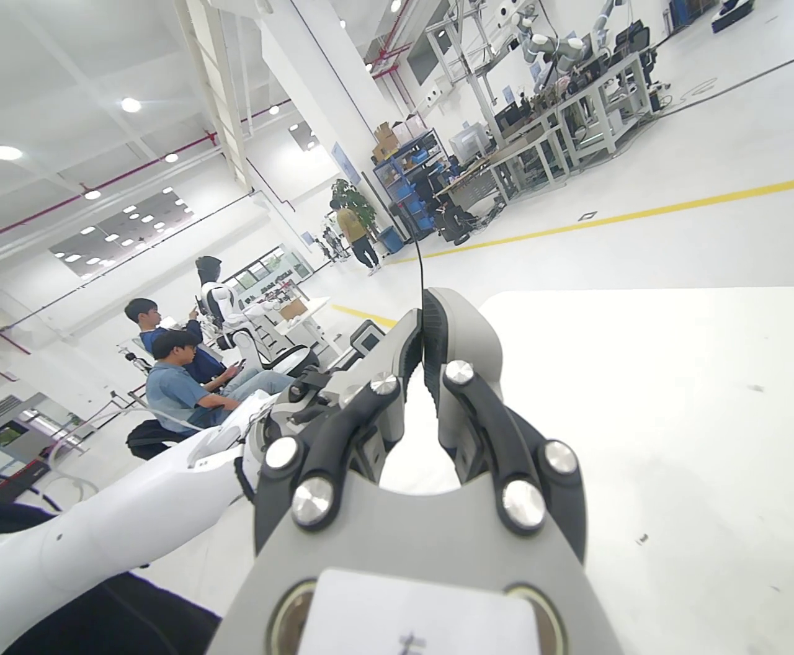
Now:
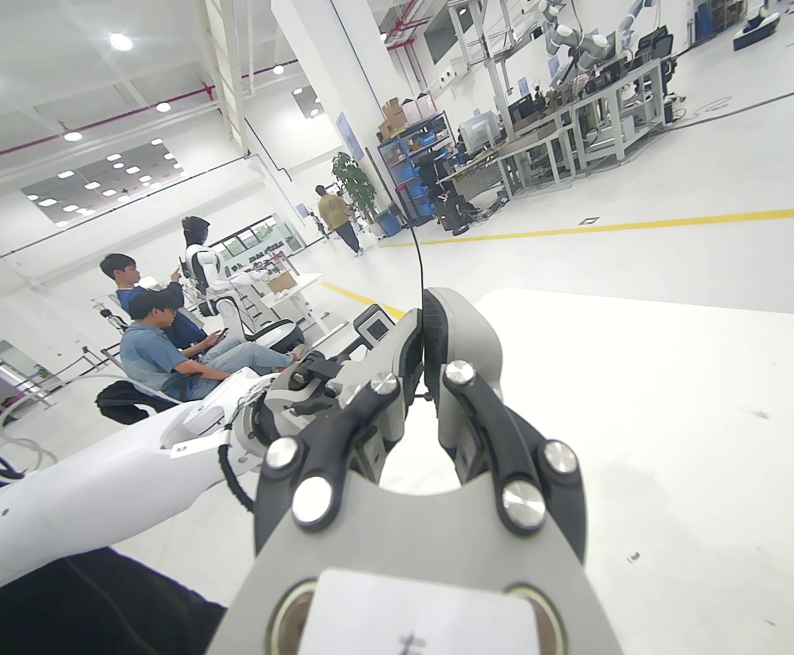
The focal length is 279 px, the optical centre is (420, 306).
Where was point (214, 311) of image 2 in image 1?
[232, 344]
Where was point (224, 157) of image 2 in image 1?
[231, 197]
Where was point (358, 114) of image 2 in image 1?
[352, 141]
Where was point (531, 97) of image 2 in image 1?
[516, 104]
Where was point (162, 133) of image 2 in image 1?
[172, 181]
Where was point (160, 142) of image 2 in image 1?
[171, 190]
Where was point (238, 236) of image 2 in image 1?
[249, 269]
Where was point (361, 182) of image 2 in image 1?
[361, 204]
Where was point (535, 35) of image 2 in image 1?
[512, 46]
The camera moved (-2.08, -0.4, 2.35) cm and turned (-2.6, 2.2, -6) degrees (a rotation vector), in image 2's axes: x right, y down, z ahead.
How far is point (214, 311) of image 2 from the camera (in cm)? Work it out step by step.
Same point in image 1: (232, 344)
Lens distortion: small
Corrected for the turn = (232, 344) rotated by (2.6, -2.2, 6) degrees = (214, 311)
Parallax in x = 214 - 214 = 0 px, too small to triangulate
Estimated depth ~ 255.6 cm
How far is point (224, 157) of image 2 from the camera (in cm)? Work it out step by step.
Same point in image 1: (231, 197)
Lens distortion: small
Corrected for the turn = (231, 197) rotated by (2.6, -2.2, 6) degrees = (225, 158)
Parallax in x = 225 - 224 = 1 px, too small to triangulate
Estimated depth ~ 583.7 cm
